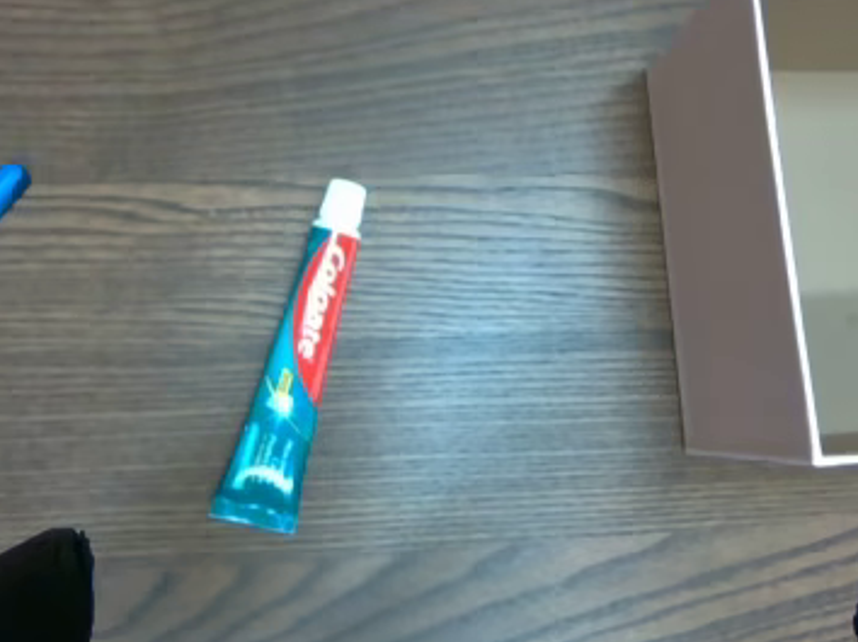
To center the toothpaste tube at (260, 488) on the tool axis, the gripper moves 9 centimeters to the left and 14 centimeters down.
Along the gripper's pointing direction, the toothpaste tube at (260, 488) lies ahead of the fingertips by 18 centimeters.
